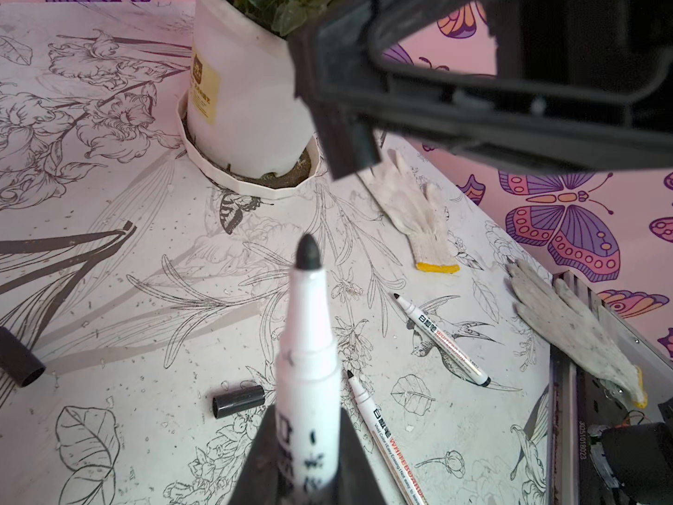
1. How far away from the viewer does point [615, 21] sit, in millimetres? Leave out the unit.
67
2. How far away from the viewer does point [502, 153] sit, in millimetres? Leave out the unit.
78
3. How far away from the viewer does point [61, 202] sit, in millimetres? Leave out the unit.
222
4. How far away from the viewer does point [124, 256] sit, in millimetres? Leave out the unit.
227
5. How far away from the viewer does point [265, 327] sit, in millimetres? Leave out the unit.
259
6. How far away from the viewer does point [238, 221] sit, in millimetres? Leave out the unit.
298
7. Please report the distance between the lens and point [181, 280]. Report lengths in millimetres. Leave out the unit.
241
